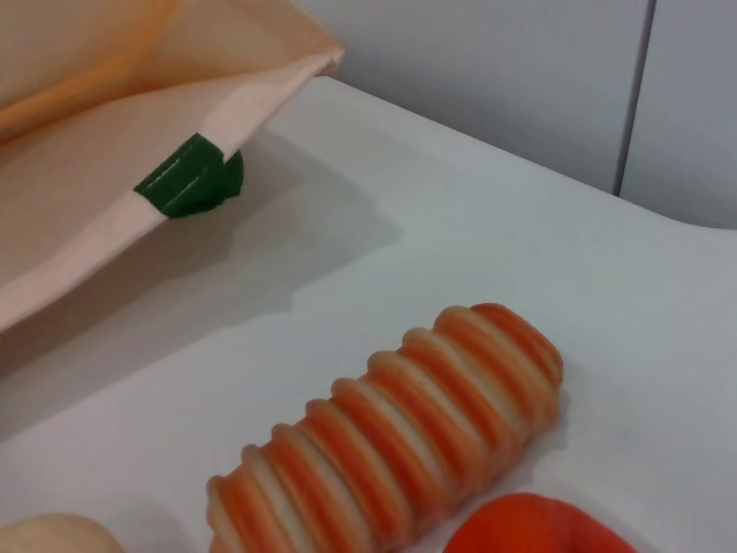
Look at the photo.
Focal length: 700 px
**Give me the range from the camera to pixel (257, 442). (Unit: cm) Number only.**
27.2

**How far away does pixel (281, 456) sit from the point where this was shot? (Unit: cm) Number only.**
21.7

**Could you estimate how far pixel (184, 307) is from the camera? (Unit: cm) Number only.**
33.3

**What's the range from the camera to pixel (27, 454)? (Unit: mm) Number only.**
278

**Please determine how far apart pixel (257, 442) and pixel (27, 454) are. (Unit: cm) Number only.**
9.2

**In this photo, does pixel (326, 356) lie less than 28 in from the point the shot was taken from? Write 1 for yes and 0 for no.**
1

